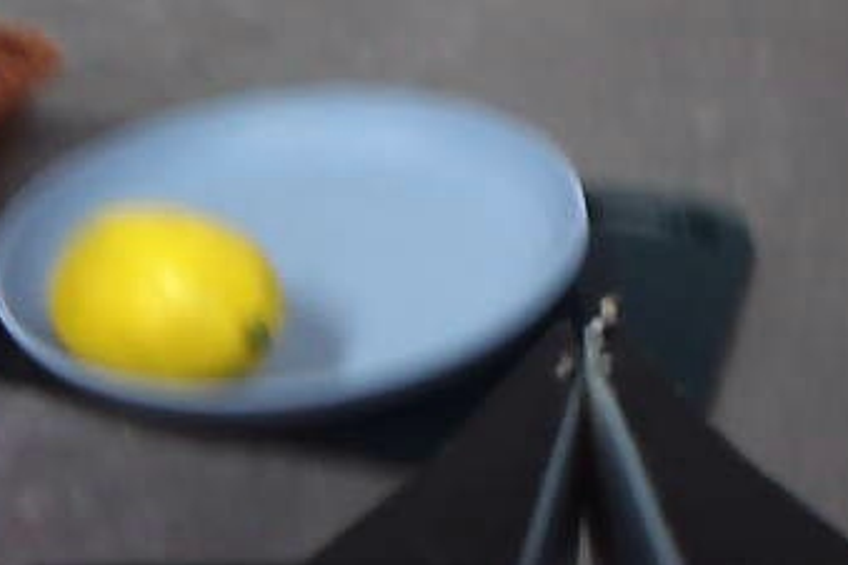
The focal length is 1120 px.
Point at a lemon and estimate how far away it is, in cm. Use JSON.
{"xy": [161, 293], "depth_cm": 32.1}
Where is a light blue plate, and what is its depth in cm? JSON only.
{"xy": [418, 218], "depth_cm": 43.5}
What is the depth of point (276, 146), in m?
0.468
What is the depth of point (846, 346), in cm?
39.0
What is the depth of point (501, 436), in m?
0.099
